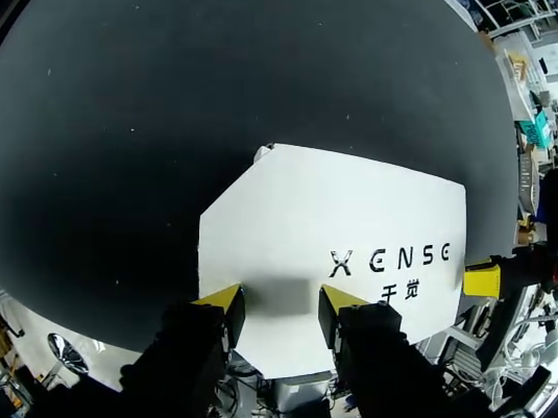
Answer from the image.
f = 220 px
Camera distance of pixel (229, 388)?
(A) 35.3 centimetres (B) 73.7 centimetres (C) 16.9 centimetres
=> (B) 73.7 centimetres
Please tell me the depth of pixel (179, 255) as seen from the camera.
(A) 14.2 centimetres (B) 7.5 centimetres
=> (A) 14.2 centimetres
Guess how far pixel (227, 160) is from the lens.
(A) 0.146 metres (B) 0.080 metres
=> (A) 0.146 metres
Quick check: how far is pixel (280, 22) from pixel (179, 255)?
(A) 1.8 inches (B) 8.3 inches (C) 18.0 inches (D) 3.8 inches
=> (B) 8.3 inches
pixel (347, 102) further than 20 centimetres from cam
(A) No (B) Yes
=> (A) No
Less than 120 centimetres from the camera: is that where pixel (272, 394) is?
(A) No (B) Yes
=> (B) Yes
